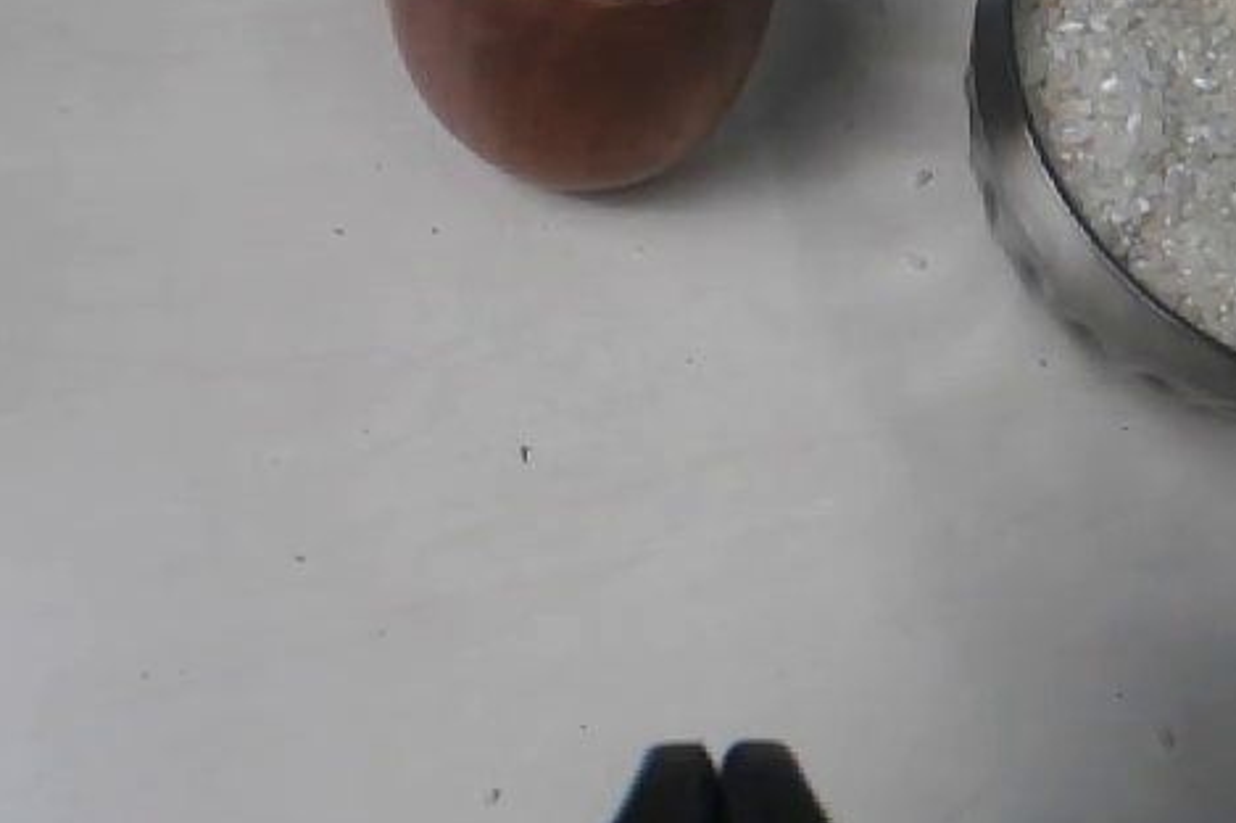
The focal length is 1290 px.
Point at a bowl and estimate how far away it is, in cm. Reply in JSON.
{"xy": [581, 93], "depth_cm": 23.5}
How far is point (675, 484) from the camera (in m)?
0.281
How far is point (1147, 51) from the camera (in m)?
0.264
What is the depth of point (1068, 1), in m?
0.260
